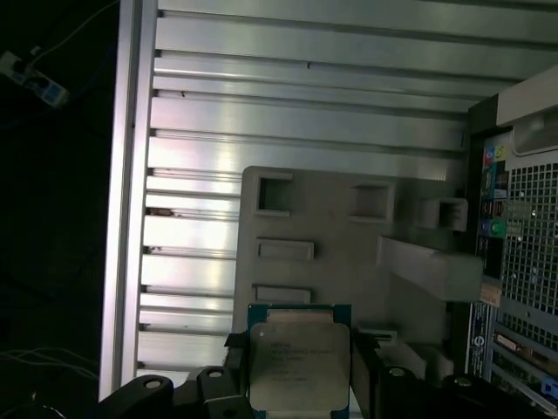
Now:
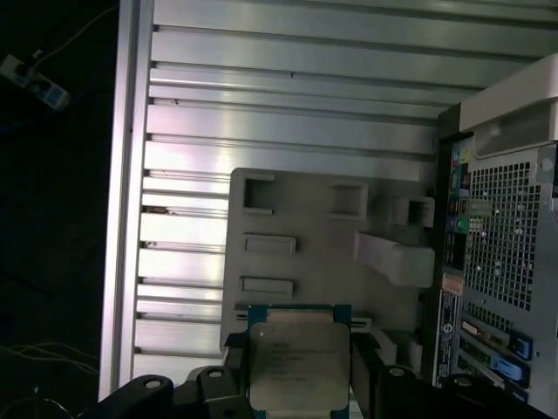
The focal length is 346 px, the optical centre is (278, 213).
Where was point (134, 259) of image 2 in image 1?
[137, 266]
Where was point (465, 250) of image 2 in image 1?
[502, 257]
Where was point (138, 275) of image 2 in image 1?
[141, 283]
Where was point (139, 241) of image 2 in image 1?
[143, 246]
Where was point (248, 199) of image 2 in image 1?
[262, 200]
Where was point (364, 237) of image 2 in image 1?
[388, 242]
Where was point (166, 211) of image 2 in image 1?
[172, 213]
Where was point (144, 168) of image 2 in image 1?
[147, 166]
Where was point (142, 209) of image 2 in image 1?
[146, 212]
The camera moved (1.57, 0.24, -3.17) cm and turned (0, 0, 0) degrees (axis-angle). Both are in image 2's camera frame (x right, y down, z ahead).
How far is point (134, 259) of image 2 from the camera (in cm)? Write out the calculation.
Same point in image 1: (137, 266)
Lens distortion: small
Without the rotation = (137, 266) rotated by (0, 0, 0) degrees = (137, 266)
Shift in y = 266 - 259 = 7 px, too small to triangulate
Depth by eye ≈ 38.0 cm
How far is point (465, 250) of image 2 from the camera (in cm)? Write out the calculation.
Same point in image 1: (502, 257)
Lens distortion: small
Without the rotation = (502, 257) rotated by (0, 0, 0) degrees = (502, 257)
Shift in x = 502 - 465 = 37 px
Pixels from centre = 502 - 278 = 224 px
Depth = (focal length · move right - pixels from centre · move ahead) / shift = (346 · 1.57 - 224 · (-3.17)) / 37 = (543.22 - (-710.08)) / 37 = 1253.3 / 37 = 33.9 cm
